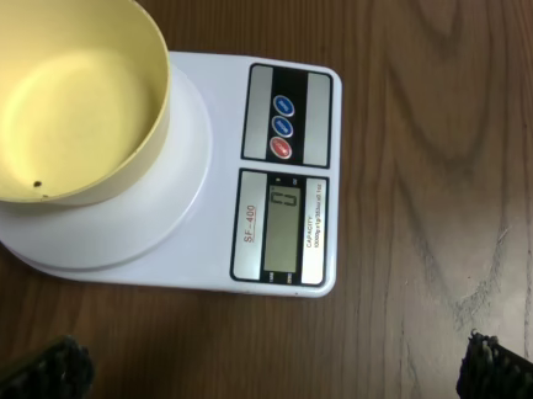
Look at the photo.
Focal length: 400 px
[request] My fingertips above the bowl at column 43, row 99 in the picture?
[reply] no
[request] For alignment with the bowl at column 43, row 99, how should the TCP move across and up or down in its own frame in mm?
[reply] 135 mm to the left, then 35 mm up
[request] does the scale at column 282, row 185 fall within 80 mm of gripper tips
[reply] no
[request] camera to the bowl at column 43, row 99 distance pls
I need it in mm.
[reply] 228 mm
